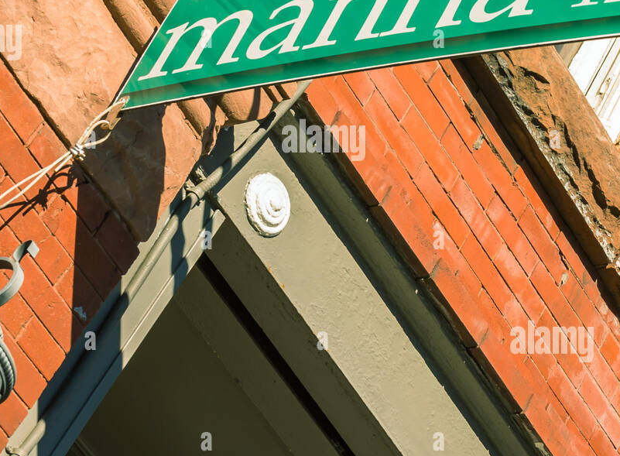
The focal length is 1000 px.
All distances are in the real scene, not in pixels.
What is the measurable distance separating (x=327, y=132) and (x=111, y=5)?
96 cm

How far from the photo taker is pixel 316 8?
8.64 ft

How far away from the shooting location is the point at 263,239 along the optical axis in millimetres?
3781

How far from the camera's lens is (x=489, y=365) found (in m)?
4.13

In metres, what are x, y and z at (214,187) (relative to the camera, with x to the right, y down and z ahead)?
(-0.35, -0.15, 3.63)

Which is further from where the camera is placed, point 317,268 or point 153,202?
point 317,268

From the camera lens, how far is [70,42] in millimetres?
3153

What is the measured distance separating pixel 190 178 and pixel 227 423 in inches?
65.4

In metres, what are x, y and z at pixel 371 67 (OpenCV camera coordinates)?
(0.15, -0.39, 2.44)

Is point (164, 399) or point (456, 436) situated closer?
point (456, 436)

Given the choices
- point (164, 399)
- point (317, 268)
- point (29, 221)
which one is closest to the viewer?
point (29, 221)

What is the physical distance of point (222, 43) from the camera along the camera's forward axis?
2.78 metres

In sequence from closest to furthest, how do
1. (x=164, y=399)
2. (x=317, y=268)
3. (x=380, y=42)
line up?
(x=380, y=42) → (x=317, y=268) → (x=164, y=399)

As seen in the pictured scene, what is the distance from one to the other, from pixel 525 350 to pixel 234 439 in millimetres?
1480

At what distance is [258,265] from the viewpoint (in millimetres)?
3824

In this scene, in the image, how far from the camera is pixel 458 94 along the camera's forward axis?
4.18 m

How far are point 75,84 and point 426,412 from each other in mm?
1999

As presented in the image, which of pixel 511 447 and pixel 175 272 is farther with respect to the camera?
pixel 511 447

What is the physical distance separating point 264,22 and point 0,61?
34.5 inches

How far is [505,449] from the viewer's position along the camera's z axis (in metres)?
4.29

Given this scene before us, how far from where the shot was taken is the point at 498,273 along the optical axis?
165 inches

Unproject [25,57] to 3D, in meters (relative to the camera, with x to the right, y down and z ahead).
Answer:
(-0.88, -0.52, 3.08)

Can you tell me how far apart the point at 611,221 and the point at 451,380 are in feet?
3.31
